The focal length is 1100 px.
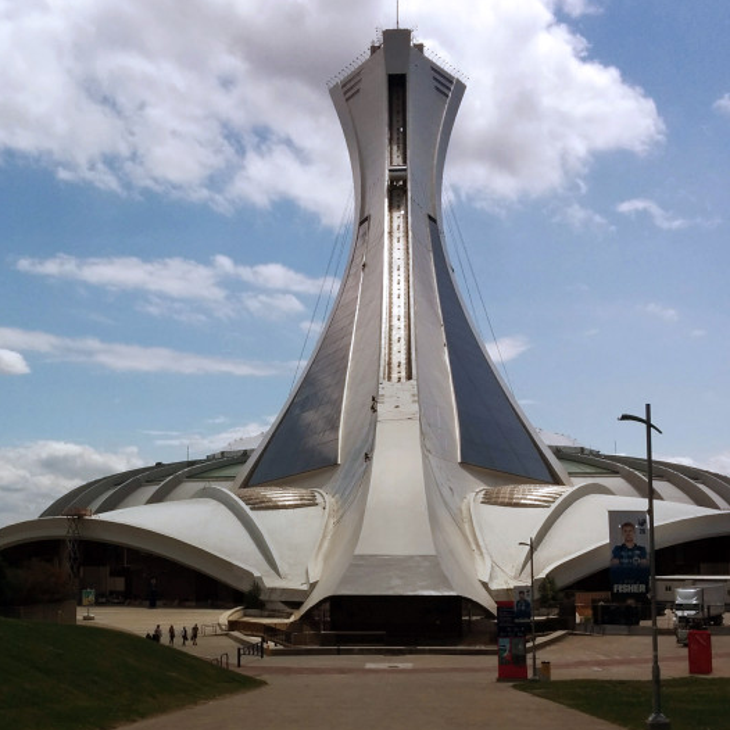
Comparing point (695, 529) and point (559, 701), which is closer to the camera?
point (559, 701)

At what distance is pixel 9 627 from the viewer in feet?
53.0

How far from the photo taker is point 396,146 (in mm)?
60508

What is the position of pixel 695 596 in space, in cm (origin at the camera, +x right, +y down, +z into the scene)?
(1128, 788, 3760)

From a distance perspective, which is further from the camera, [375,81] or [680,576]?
[375,81]

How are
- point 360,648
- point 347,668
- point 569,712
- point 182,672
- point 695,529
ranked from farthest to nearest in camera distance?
point 695,529 > point 360,648 > point 347,668 > point 182,672 > point 569,712

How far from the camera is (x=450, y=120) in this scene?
6267 centimetres

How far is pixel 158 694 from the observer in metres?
17.0

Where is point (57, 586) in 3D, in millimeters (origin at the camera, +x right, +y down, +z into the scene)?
(-8412, 6056, 29999)

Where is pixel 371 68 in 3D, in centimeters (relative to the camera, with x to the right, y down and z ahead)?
(34, -1631, 6100)

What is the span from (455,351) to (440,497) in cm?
1355

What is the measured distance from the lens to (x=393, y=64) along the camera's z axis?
197 ft

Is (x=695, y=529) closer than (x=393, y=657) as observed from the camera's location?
No

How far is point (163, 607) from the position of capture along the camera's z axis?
49.0m

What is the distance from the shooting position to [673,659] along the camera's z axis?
28097mm

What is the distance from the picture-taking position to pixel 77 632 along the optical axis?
18.7 metres

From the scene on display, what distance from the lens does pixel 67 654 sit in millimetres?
16165

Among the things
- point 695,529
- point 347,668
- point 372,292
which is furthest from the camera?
point 372,292

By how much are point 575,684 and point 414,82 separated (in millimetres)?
44364

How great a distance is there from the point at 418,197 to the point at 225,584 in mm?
24271

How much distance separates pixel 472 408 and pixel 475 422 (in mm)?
963

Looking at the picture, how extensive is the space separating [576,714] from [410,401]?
3300cm

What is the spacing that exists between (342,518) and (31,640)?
94.3 feet
